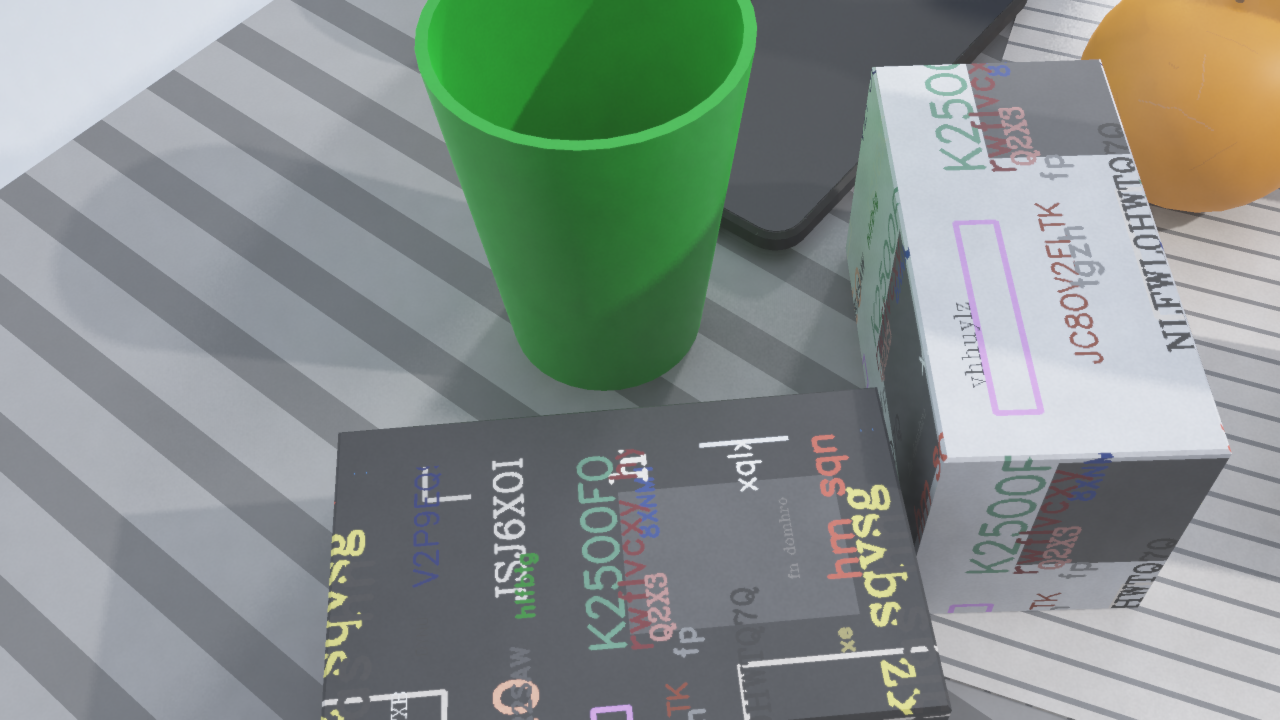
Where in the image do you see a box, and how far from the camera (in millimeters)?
(1025, 338), 300 millimeters

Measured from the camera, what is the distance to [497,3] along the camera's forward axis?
343mm

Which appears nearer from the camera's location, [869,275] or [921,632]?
[921,632]

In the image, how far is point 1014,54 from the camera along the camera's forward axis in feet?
1.53

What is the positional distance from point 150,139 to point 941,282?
0.924 ft

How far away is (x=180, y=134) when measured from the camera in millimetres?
455

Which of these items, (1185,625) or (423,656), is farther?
(1185,625)

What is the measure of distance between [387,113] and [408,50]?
1.27 inches

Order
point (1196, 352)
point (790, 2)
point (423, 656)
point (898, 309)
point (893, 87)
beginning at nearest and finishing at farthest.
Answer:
point (423, 656) → point (1196, 352) → point (898, 309) → point (893, 87) → point (790, 2)

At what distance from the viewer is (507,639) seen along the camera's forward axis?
0.28 m

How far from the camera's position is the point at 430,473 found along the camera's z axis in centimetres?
29.9

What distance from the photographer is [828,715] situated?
10.37 inches

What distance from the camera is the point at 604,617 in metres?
0.28

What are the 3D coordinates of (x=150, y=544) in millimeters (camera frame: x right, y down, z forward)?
(-132, 50, 361)

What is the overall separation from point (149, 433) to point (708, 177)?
18.0 centimetres

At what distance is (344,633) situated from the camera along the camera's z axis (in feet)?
0.91

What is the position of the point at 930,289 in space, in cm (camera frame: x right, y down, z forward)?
(6.7, -1.6, 30.9)

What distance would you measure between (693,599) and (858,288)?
0.14 metres
